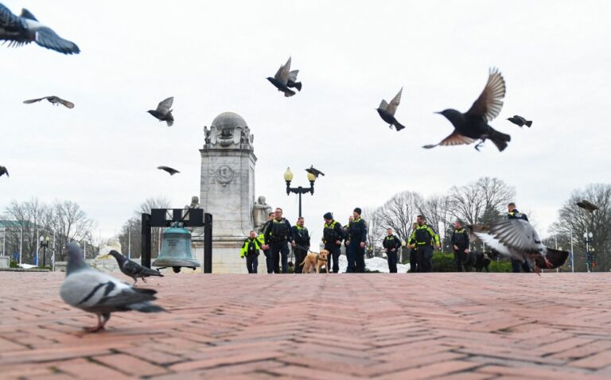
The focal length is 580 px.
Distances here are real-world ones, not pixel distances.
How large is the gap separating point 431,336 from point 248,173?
2500cm

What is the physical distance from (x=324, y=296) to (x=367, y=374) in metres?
4.08

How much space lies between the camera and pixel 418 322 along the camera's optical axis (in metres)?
4.22

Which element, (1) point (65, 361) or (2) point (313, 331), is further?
(2) point (313, 331)

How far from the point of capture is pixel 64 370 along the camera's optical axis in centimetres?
253

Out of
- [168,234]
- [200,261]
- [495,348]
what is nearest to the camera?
[495,348]

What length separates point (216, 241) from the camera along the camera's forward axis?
27.0 metres

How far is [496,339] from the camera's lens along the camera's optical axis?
3.44 metres

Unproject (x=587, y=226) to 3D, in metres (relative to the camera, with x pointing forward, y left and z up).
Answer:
(57.03, -27.52, -3.61)

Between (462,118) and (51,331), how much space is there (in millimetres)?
3511

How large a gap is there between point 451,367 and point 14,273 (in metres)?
17.5

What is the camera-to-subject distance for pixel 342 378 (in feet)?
7.81

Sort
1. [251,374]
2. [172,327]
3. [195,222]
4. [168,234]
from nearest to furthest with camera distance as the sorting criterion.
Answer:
[251,374], [172,327], [168,234], [195,222]

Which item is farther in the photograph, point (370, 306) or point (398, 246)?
point (398, 246)

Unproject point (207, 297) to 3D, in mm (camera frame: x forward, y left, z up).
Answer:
(6582, 1107, -1214)

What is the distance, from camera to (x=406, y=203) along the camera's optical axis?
76.5m

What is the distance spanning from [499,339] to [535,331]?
1.52 feet

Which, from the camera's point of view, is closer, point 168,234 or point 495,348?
point 495,348

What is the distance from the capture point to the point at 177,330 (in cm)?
378

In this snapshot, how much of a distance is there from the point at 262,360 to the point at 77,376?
81 cm

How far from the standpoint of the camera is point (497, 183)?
208 ft

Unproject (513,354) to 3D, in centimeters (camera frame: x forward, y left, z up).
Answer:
(296, -105, -84)

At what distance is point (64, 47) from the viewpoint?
11.7 feet
